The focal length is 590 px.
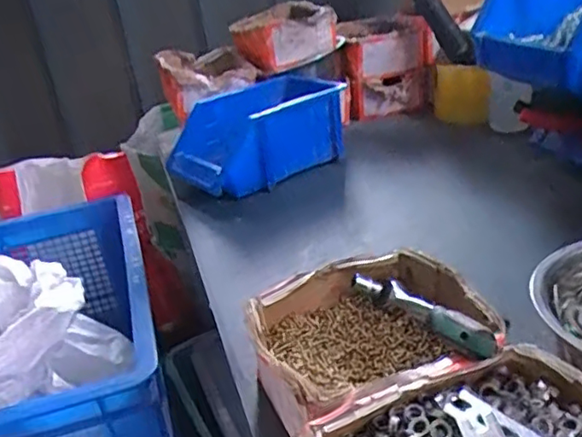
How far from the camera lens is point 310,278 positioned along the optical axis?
1.586 feet

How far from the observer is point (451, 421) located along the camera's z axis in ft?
1.080

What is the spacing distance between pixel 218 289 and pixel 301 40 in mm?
546

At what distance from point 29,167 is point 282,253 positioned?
692 millimetres

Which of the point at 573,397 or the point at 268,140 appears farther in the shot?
the point at 268,140

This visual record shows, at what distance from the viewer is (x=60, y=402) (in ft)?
1.980

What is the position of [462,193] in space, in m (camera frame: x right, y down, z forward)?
(0.214, -0.031, 0.733)

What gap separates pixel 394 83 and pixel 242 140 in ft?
1.297

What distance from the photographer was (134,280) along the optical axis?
84.2 centimetres

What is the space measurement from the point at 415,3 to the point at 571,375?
0.863 m

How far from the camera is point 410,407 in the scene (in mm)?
346

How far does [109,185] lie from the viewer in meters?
1.121

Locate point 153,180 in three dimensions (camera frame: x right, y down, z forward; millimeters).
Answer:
(-285, -78, 1217)

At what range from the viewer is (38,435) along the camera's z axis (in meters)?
0.621

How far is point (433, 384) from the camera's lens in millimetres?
361

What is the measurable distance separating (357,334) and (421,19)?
0.767 m

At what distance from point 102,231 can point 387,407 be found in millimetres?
819

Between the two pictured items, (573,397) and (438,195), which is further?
(438,195)

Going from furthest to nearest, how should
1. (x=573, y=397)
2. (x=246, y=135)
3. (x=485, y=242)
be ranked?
1. (x=246, y=135)
2. (x=485, y=242)
3. (x=573, y=397)

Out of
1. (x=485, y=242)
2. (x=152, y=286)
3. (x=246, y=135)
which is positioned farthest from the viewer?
(x=152, y=286)

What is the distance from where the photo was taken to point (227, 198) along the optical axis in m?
0.822

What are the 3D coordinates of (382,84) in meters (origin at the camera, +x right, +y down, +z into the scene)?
(0.168, -0.247, 1.082)
